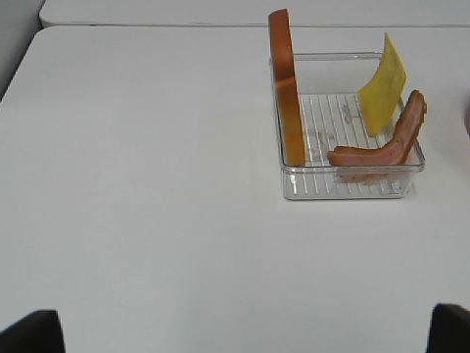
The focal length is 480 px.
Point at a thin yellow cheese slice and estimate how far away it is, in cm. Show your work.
Location: (378, 97)
Edges: (365, 126), (398, 55)
Apparent size = sqrt((398 - 365)^2 + (126 - 55)^2) = 78 px
True size ≈ 8.3 cm
Distance = focal length * true size / apparent size = 480 * 8.3 / 78 = 51.1 cm
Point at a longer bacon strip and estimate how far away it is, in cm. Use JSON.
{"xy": [394, 154], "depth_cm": 49.2}
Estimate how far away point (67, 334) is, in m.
0.384
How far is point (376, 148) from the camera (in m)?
0.521
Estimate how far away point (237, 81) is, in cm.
61.1
